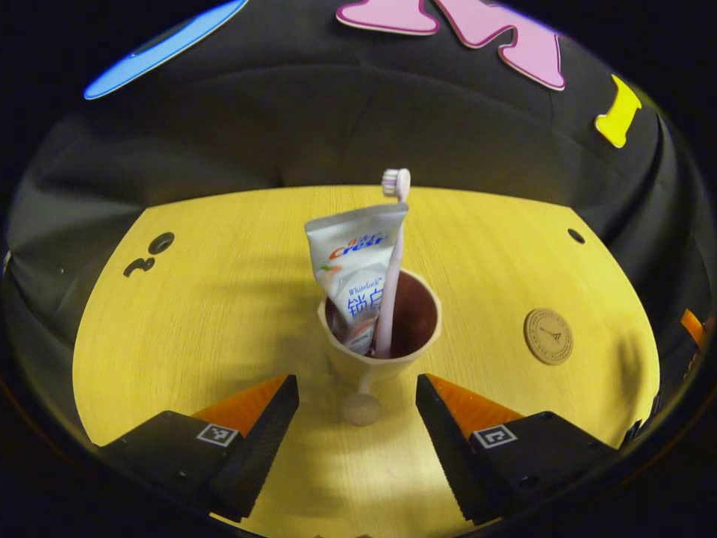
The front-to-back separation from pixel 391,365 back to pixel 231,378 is 2.1 inches.
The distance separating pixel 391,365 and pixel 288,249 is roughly 8.6 inches.
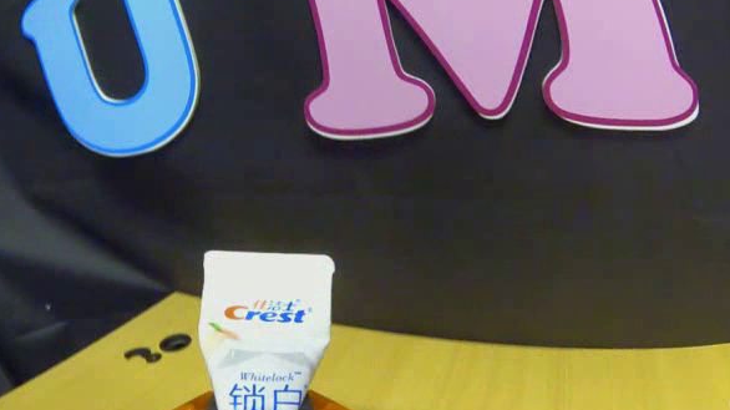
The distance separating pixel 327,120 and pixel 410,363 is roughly 13.9 inches.
